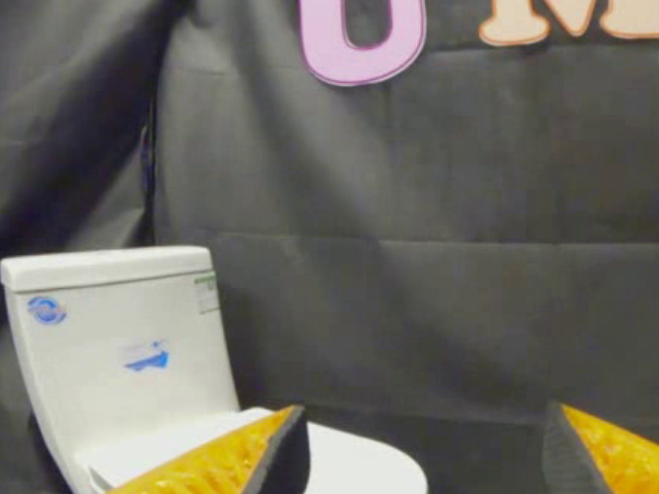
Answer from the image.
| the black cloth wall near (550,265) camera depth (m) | 0.757 |
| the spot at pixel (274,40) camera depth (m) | 0.918 |
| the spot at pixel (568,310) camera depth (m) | 0.750 |
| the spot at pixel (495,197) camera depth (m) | 0.784 |
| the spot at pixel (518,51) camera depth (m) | 0.711 |
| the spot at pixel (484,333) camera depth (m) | 0.816 |
